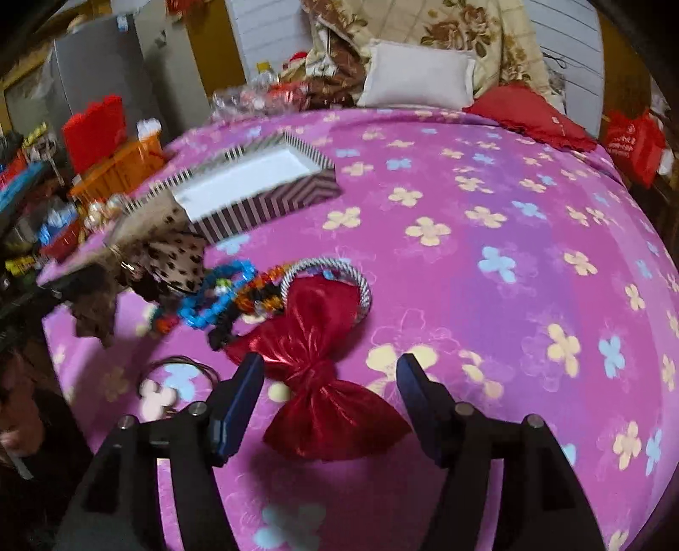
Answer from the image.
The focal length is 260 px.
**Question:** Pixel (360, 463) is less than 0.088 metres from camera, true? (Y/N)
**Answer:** N

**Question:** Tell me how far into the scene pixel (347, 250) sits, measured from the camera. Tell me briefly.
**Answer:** It's about 0.220 metres away.

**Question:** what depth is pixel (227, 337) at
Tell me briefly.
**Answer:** It's about 0.163 metres away.

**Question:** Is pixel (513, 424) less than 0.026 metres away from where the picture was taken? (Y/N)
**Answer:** N

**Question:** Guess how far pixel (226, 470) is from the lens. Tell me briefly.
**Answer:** I'd estimate 0.118 metres.

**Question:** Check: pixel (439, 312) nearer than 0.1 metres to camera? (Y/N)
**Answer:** N

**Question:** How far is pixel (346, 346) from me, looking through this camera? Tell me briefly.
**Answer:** That's 0.162 metres.

